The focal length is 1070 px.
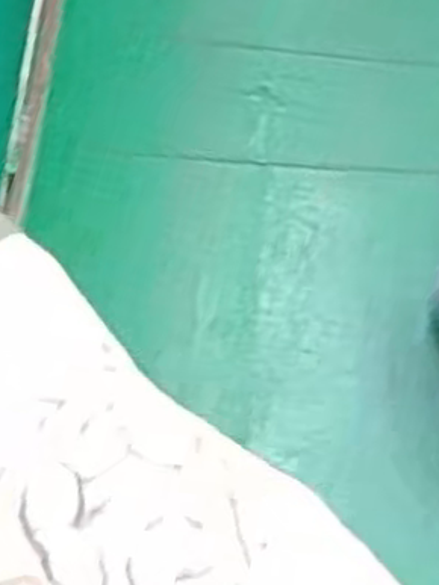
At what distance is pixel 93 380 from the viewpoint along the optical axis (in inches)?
8.36

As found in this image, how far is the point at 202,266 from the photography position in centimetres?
30.5

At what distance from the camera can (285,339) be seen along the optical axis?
11.82 inches

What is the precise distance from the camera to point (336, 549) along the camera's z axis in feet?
0.751

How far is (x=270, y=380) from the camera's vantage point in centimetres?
29.4

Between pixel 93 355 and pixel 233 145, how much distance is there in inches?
4.78

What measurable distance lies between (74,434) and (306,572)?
56 millimetres

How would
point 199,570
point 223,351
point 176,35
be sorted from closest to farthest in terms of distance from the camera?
point 199,570 < point 223,351 < point 176,35

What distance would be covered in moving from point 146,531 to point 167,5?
7.72 inches

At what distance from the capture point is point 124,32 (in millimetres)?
335

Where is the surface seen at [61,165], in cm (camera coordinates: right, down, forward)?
(-4.7, -3.8, 31.9)

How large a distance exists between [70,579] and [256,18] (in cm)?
20.7

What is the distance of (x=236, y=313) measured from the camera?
0.989ft

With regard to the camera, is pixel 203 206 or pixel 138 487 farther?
pixel 203 206

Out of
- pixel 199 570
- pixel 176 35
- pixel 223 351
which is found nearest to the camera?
pixel 199 570

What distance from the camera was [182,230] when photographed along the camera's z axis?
0.310 metres

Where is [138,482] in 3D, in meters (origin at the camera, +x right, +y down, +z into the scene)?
(-0.016, 0.037, 0.204)

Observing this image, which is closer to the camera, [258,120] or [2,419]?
[2,419]

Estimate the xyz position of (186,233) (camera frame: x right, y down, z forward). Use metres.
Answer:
(-0.009, -0.017, 0.309)

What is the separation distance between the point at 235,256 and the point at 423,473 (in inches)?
3.17

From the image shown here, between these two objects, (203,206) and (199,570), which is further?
(203,206)

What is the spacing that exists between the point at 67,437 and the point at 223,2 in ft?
0.611

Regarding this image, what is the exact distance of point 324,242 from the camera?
0.312 metres
